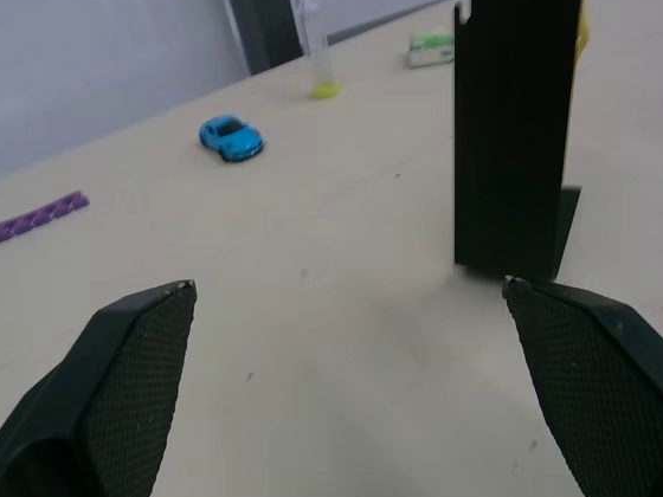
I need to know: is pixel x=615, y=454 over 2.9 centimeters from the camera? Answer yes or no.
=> yes
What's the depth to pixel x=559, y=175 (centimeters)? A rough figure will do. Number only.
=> 20
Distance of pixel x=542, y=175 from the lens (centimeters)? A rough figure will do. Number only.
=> 20
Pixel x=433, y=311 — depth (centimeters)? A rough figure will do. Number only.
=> 24
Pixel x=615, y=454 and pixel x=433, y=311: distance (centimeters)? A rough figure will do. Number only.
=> 17
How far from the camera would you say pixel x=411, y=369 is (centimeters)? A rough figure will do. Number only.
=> 22
